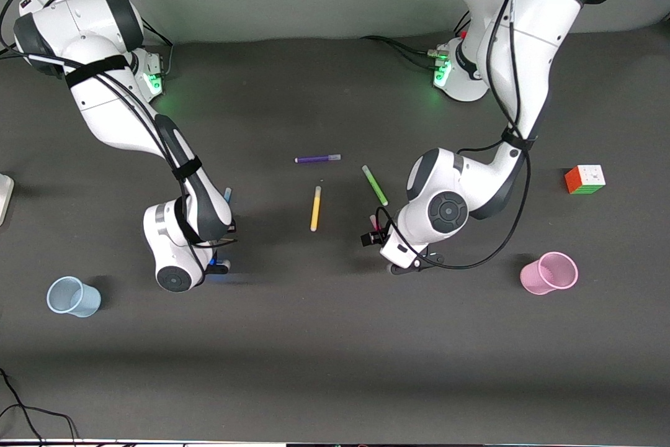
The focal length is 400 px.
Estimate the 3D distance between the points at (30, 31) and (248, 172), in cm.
61.8
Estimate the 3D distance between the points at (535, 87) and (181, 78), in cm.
102.8
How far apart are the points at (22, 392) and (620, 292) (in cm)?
149.4
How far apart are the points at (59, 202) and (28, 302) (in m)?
0.287
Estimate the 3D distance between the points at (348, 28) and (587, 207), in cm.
88.0
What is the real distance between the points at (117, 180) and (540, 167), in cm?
121.1
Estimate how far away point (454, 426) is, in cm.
92.5
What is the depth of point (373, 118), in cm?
122.0
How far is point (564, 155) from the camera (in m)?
1.151
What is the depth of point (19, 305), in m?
1.065
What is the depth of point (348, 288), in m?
1.047
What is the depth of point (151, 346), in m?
1.012
